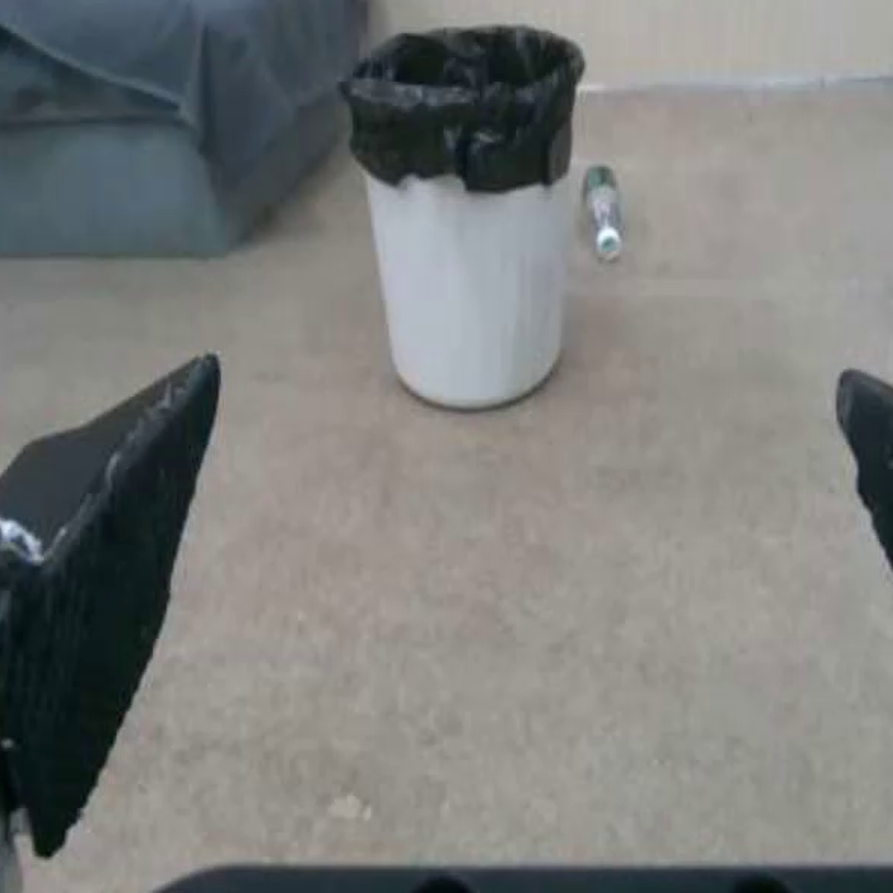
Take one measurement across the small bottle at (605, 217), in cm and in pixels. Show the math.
True span ≈ 13.3 cm
Endpoints: (598, 167), (611, 260)
Apparent span = √((611 − 598)² + (260 − 167)²) = 94 px
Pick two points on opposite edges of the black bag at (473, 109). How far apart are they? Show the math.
True span ≈ 21.1 cm
Endpoints: (351, 109), (572, 109)
Apparent span = 572 − 351 = 221 px
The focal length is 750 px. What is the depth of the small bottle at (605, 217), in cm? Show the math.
Depth = focal length × true span / apparent span = 750 × 13.3 / 94 = 106.1 cm
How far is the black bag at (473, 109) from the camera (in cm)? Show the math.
Depth = focal length × true span / apparent span = 750 × 21.1 / 221 = 71.6 cm
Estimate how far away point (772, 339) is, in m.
0.848
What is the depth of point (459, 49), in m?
0.861
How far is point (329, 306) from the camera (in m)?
0.998
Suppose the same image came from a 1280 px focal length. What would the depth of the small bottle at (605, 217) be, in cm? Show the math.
Depth = focal length × true span / apparent span = 1280 × 13.3 / 94 = 181.1 cm
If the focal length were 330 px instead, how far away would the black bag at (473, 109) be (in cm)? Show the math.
Depth = focal length × true span / apparent span = 330 × 21.1 / 221 = 31.5 cm
